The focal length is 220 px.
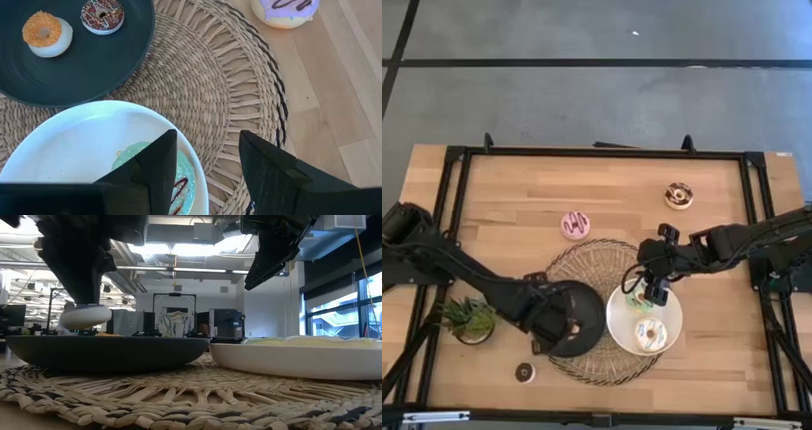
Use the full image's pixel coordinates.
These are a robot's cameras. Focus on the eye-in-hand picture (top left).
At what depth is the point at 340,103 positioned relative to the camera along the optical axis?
0.254 metres

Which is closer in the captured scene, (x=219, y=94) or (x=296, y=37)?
(x=219, y=94)

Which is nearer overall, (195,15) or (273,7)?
(273,7)

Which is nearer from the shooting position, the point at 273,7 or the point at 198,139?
the point at 198,139

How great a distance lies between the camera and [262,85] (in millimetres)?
254

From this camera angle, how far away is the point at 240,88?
0.253 m

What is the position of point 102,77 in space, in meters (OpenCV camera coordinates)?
(-0.100, -0.034, 0.244)

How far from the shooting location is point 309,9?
25.7 centimetres

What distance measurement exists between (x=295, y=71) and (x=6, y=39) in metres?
0.338

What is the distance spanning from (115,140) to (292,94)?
0.206m

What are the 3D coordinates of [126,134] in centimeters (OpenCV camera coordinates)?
(-6.9, 2.9, 23.2)

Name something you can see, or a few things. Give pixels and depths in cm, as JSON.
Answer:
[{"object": "round white plate", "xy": [61, 138], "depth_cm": 22.7}]

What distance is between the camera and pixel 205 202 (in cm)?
19.5

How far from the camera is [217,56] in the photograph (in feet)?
0.862

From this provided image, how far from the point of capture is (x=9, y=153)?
0.231 m

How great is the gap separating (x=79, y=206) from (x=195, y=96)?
21.6 cm

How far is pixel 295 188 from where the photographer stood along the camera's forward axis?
0.061 meters

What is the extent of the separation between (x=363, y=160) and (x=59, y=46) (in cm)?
35.4
